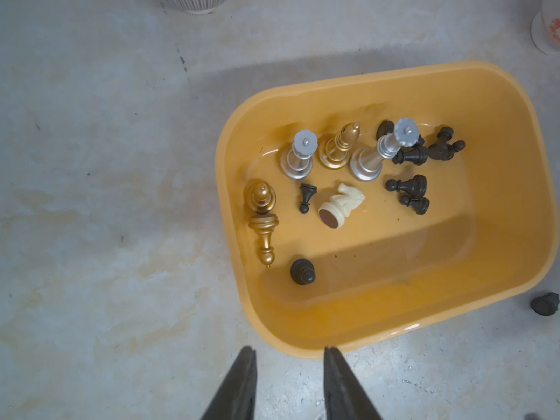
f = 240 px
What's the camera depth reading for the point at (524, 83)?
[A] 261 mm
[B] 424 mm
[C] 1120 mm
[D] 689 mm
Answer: [A]
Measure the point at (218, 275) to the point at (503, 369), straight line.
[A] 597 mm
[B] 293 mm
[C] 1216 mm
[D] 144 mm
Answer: [B]
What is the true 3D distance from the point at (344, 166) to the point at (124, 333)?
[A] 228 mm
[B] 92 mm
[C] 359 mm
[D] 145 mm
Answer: [A]
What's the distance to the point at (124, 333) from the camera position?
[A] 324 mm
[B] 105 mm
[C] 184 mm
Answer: [C]
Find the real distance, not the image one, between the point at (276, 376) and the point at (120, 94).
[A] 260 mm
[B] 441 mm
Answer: [A]
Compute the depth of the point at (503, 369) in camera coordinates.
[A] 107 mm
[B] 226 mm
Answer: [B]
